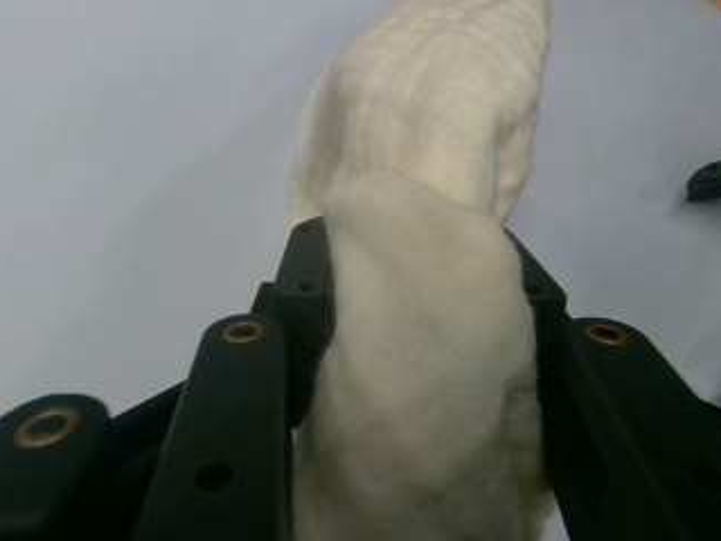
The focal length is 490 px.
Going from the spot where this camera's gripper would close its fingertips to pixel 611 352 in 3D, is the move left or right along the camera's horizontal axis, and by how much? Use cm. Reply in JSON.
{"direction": "right", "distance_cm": 2.6}

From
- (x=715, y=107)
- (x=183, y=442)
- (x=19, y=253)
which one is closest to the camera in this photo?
(x=183, y=442)

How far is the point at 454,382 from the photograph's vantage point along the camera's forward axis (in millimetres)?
70

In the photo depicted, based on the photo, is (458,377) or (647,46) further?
(647,46)

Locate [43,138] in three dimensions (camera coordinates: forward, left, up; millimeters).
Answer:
(222, 144, 60)

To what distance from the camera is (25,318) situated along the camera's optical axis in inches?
7.83

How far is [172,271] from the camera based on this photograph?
208 mm

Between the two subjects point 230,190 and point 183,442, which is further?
point 230,190

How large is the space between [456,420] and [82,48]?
0.847ft

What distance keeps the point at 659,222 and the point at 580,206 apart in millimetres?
39

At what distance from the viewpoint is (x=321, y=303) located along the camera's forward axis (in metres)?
0.08

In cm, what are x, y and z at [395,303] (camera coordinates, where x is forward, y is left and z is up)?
(7.7, -0.6, -0.5)

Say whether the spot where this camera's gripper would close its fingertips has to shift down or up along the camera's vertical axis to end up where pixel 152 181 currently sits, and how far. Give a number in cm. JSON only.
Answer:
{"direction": "up", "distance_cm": 4.2}

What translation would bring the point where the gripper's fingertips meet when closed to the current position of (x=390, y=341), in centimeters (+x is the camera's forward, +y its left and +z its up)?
(-3.7, 0.6, -0.9)

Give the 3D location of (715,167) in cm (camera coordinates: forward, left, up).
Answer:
(21.7, -16.0, 4.6)

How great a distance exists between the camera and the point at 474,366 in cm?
7.1

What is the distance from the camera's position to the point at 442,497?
0.231 ft

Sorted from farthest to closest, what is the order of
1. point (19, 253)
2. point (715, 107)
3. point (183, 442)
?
point (715, 107) > point (19, 253) > point (183, 442)

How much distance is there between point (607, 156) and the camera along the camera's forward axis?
0.24 metres

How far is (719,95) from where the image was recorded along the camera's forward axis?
0.25 m

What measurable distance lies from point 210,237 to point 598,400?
0.18 meters

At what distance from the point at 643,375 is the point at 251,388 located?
5.3 cm

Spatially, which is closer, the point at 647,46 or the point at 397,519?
the point at 397,519

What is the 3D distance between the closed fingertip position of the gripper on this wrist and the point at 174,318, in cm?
12.7

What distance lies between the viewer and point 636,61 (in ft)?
0.83

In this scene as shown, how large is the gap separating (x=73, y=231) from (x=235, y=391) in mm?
185

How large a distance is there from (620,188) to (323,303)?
0.669 feet
